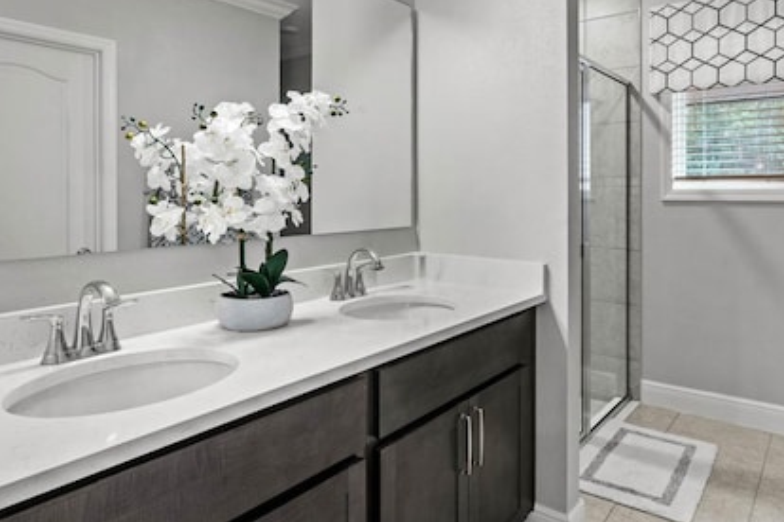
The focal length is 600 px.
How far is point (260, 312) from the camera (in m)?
1.516
